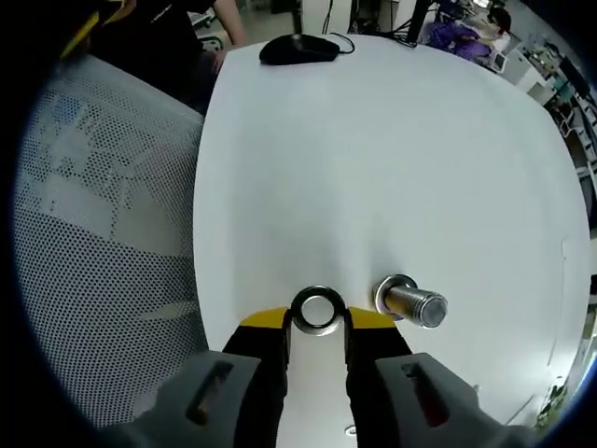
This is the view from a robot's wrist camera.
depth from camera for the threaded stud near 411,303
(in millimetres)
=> Approx. 89 millimetres.
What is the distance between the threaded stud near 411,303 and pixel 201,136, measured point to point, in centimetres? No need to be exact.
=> Approx. 25 centimetres.
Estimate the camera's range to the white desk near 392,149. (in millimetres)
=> Approx. 171 millimetres.
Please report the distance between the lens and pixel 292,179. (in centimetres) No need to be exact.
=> Approx. 17 centimetres.
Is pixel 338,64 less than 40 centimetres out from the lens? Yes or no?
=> Yes.
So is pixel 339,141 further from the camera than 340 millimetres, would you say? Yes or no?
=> No.
